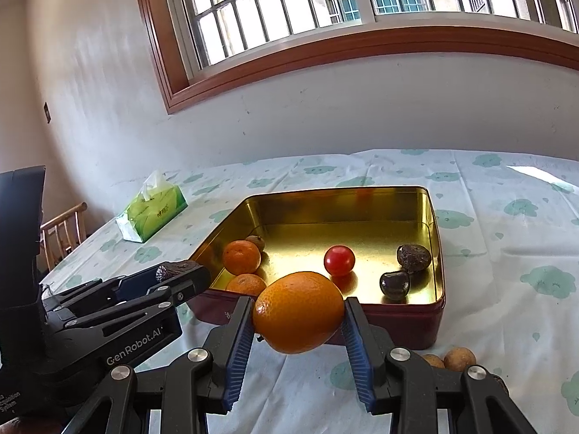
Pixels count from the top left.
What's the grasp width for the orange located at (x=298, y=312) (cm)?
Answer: My estimate is 3.7 cm.
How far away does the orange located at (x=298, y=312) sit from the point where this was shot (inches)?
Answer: Roughly 3.9 in.
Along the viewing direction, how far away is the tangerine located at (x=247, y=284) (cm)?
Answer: Approximately 23.4 cm.
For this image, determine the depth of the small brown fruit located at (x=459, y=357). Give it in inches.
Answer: Roughly 5.4 in.
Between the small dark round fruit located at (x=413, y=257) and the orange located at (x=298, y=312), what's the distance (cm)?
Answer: My estimate is 16.2 cm.
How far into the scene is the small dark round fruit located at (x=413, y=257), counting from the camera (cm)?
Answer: Approximately 22.4 cm.
